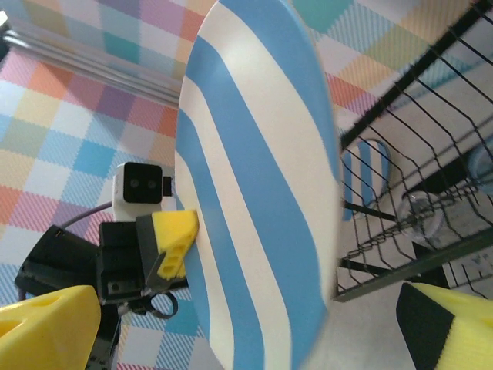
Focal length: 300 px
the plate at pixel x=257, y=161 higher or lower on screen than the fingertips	Higher
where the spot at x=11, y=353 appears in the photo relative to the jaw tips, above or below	Below
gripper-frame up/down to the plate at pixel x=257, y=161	Up: 2 cm
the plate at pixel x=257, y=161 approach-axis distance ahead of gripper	6 cm
